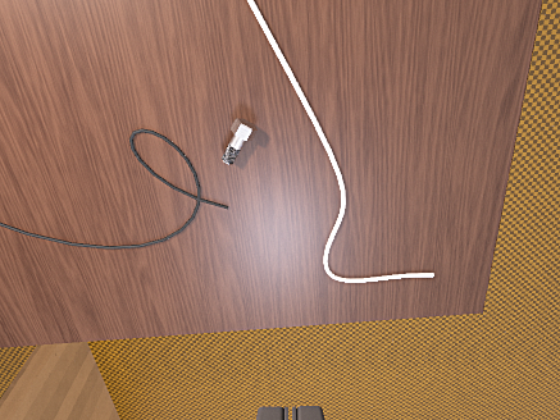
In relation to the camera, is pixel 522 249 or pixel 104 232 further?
pixel 522 249

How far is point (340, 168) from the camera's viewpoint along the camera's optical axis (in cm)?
39.5

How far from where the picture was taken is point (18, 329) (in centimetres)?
48.8

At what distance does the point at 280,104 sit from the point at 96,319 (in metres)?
0.324

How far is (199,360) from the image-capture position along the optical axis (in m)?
1.727

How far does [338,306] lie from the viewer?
47.4cm

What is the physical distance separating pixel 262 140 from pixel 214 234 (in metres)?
0.113

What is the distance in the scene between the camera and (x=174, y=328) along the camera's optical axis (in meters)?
0.488

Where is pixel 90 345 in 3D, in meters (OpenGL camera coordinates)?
(-0.763, -0.544, -1.684)

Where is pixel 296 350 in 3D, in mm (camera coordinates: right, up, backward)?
(69, -575, -1702)

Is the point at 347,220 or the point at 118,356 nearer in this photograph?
the point at 347,220

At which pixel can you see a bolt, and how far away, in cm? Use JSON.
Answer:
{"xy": [237, 141], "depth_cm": 36.7}

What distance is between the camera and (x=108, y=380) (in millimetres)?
1783

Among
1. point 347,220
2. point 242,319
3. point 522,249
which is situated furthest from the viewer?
point 522,249

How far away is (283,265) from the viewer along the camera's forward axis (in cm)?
44.7

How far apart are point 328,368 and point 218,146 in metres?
1.570

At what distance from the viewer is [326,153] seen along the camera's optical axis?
0.388 m

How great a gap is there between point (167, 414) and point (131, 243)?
1.742m
